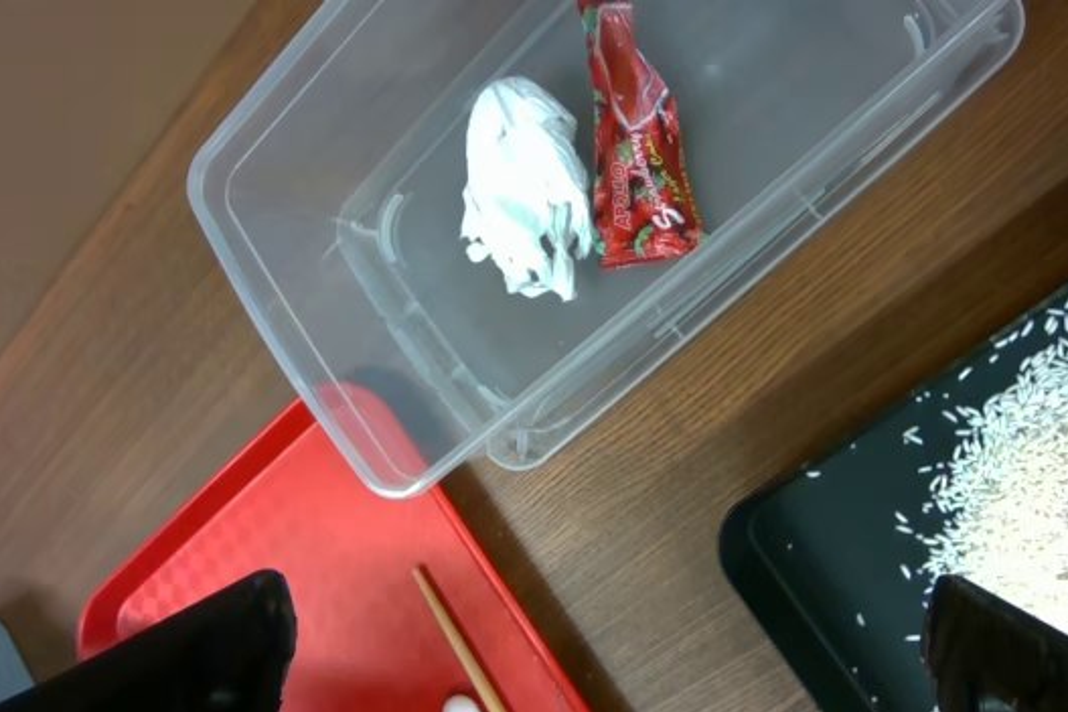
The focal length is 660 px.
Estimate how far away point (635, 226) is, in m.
0.31
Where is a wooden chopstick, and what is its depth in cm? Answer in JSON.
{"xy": [481, 680], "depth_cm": 35.1}
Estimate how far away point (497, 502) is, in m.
0.36
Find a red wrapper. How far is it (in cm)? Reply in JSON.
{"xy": [647, 216], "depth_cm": 31.1}
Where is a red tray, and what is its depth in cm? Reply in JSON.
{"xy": [286, 516], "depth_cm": 39.4}
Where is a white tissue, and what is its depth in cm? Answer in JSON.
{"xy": [525, 183], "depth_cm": 31.9}
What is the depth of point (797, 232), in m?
0.31
